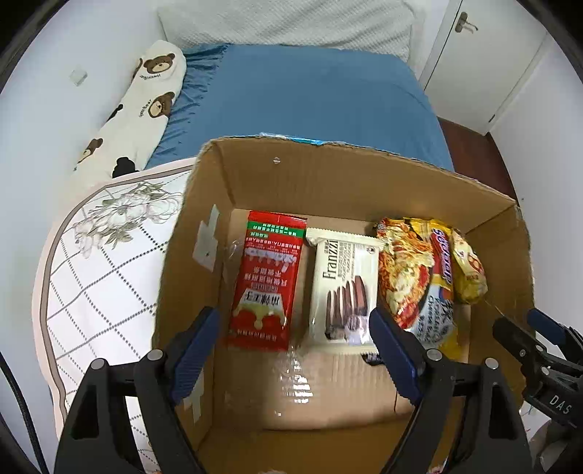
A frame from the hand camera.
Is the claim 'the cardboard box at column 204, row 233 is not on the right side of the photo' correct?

yes

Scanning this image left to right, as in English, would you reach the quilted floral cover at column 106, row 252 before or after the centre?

before

